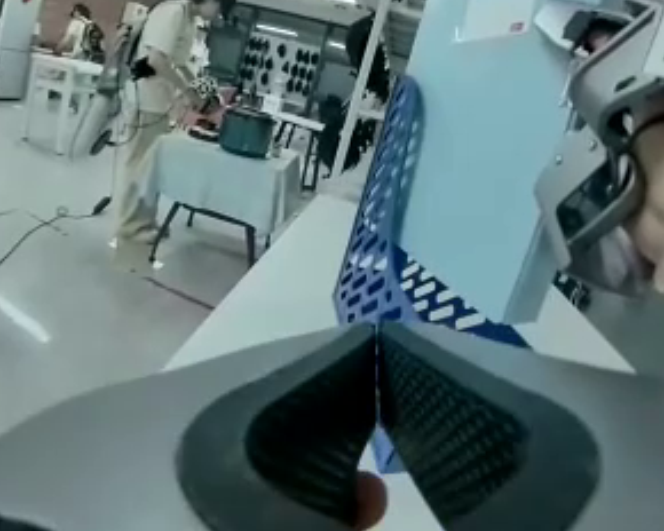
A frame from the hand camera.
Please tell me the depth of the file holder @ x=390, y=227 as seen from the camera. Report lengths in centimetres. 32.3cm
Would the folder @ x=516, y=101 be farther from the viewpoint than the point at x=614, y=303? no
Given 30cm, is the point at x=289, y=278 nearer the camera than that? no
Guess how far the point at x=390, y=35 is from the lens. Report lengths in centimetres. 141.7cm
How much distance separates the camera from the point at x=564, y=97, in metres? 0.156m
